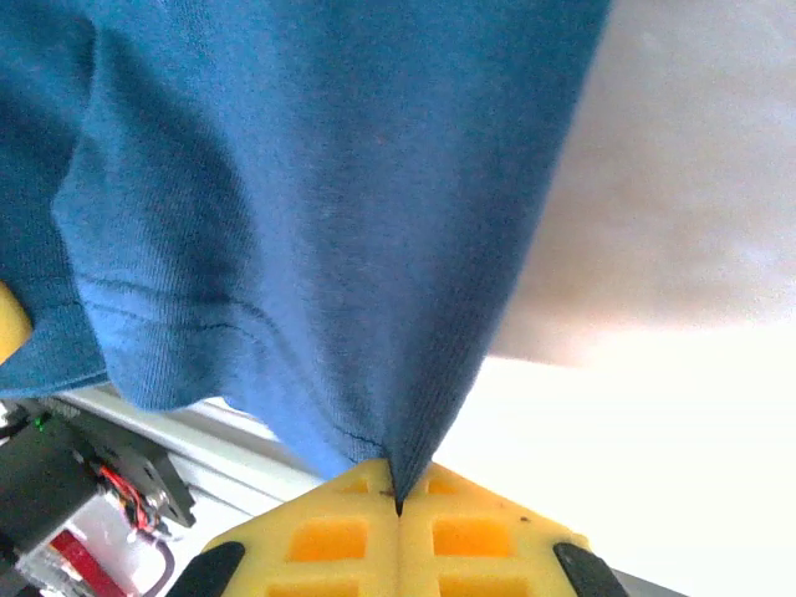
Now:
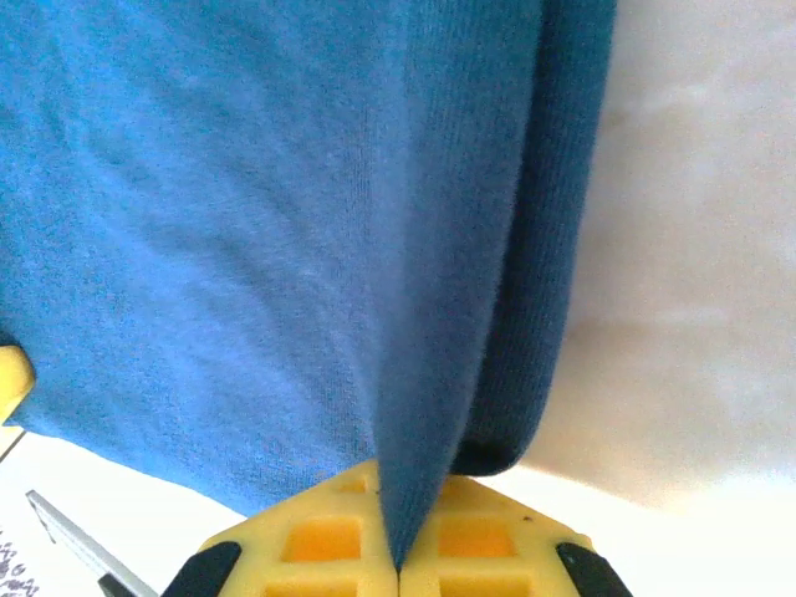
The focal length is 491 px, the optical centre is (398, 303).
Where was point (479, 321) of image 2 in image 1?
moved
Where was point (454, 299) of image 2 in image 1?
moved
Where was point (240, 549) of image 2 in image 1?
on the gripper
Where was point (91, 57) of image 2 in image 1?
out of view
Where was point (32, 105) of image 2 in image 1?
out of view
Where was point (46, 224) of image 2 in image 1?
out of view
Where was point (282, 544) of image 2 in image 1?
on the gripper
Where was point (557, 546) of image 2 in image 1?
on the gripper
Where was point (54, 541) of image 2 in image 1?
out of view
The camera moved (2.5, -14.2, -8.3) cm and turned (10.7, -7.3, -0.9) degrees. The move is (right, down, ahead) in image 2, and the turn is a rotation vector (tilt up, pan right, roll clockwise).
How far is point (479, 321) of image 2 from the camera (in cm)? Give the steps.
Same point in image 1: it moved, so can't triangulate
Depth by eye: about 7.6 cm
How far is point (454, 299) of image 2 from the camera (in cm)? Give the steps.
Same point in image 1: it moved, so can't triangulate
Depth by eye: about 7.5 cm
